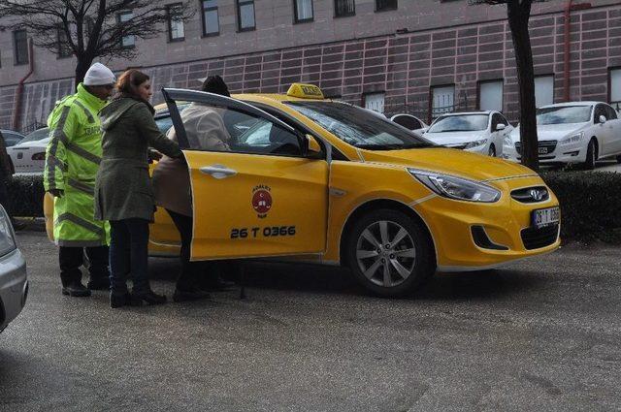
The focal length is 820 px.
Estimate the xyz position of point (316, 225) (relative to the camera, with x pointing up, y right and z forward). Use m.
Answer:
(-0.15, 0.05, 6.19)

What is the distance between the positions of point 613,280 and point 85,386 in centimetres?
434

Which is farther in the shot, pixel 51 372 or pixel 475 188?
pixel 475 188

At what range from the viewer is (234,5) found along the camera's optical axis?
112 feet

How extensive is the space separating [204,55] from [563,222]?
27.9 metres

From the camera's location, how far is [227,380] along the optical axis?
432 cm

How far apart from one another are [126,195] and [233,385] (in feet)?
7.02

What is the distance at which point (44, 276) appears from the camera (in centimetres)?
758

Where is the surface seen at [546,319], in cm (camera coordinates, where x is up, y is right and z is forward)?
(-75, 155, 540)

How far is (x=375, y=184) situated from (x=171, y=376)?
7.42 ft

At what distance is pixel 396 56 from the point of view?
98.8 feet

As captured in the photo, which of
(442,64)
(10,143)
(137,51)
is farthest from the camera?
(137,51)

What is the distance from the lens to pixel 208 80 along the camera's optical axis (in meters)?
6.55

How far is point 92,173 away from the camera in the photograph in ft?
21.3

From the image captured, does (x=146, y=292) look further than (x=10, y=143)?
No

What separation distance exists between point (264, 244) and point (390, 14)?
1012 inches

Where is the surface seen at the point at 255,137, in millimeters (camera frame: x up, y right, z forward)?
(537, -427, 6402)

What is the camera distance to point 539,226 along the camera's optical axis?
19.9 feet

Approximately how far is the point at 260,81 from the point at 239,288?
27138 millimetres

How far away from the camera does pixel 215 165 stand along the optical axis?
6.04m

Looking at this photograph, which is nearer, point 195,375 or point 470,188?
point 195,375

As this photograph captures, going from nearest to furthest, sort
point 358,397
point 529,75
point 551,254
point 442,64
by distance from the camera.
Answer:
point 358,397 → point 551,254 → point 529,75 → point 442,64

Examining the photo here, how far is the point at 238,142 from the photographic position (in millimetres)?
6328
